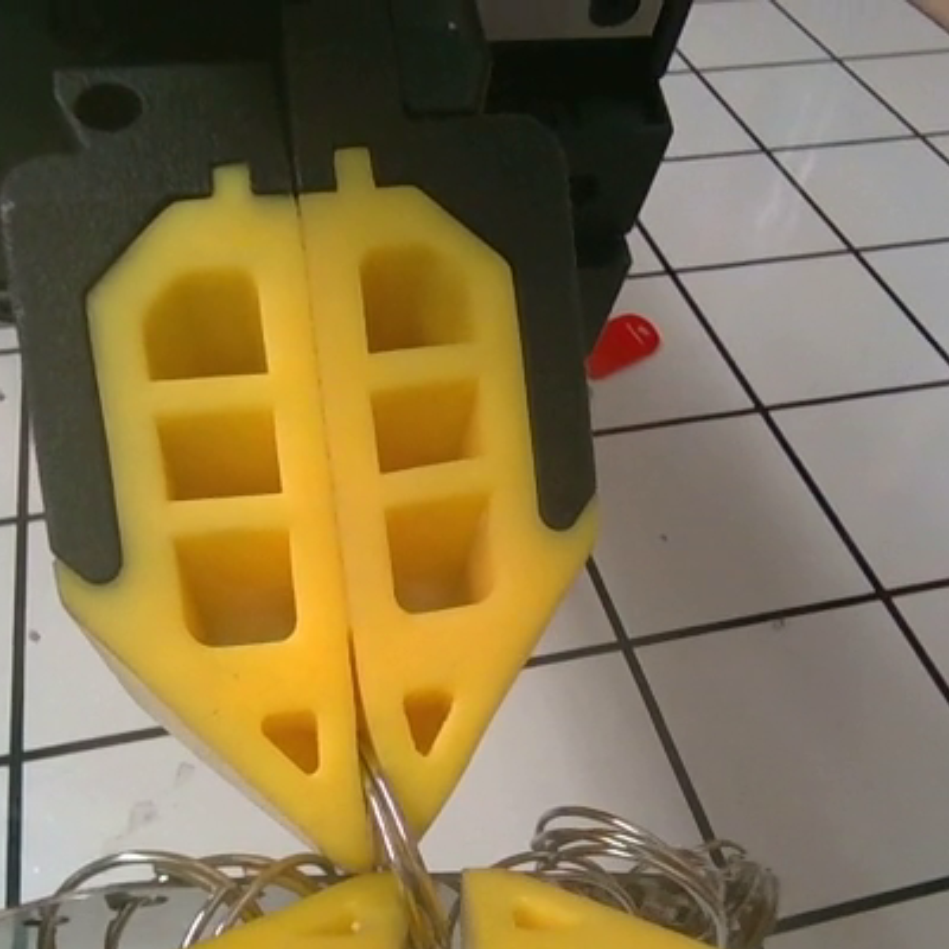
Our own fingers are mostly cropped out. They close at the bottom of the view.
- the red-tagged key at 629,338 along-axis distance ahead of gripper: 35.0 cm
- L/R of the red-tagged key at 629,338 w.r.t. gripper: right
